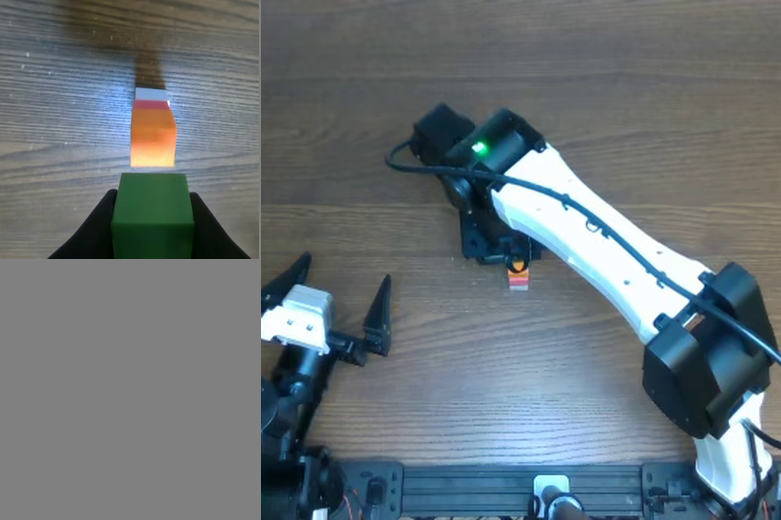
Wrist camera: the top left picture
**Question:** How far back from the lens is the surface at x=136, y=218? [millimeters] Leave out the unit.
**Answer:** 77

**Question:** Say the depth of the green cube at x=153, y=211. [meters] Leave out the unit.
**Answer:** 0.079

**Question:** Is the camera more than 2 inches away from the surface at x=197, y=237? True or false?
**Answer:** True

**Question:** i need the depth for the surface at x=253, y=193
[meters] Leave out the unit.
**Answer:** 0.247

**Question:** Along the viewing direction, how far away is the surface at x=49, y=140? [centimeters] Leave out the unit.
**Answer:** 22.2

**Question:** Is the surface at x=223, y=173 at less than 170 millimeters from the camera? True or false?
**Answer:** False

